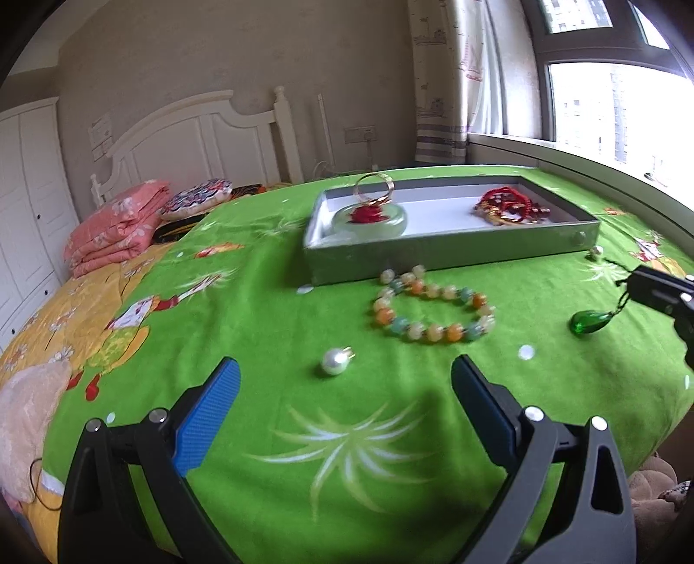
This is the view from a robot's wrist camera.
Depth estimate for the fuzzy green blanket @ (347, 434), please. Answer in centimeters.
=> 10.8 centimeters
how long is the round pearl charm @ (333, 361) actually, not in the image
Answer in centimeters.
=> 1.9 centimeters
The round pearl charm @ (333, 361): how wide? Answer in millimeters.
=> 14 millimeters
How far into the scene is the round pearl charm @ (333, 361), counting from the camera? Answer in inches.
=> 5.3 inches
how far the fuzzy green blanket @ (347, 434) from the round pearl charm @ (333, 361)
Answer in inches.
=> 1.5 inches
